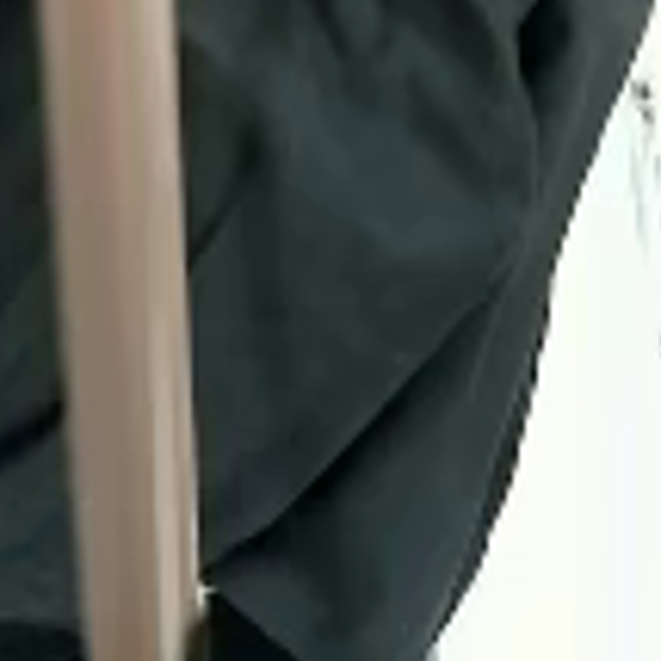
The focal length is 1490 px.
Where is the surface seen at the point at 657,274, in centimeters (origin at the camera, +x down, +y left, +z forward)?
(-1.5, -8.7, 41.5)

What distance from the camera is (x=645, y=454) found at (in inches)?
16.05

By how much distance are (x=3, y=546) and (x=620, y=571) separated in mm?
231

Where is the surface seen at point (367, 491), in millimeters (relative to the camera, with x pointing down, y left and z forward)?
(26, -6, 246)

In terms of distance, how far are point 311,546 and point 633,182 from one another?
8.02 inches

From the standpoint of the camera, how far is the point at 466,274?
23.4cm

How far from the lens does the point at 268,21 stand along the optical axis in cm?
20.5

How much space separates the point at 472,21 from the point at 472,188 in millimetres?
25

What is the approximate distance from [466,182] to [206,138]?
1.77 inches

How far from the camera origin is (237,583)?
243 millimetres

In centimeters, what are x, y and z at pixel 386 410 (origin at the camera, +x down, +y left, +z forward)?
(1.3, -0.9, 24.2)

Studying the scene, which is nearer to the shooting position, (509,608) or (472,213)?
(472,213)

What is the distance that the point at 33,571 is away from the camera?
211mm

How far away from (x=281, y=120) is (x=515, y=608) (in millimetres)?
215

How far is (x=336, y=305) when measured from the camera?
0.729 ft

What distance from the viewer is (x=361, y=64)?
214 millimetres

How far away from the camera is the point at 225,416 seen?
0.218 meters

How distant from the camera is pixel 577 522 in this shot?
0.398m

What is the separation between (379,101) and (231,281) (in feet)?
0.109

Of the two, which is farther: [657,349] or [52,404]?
[657,349]

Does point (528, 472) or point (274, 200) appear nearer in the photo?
point (274, 200)
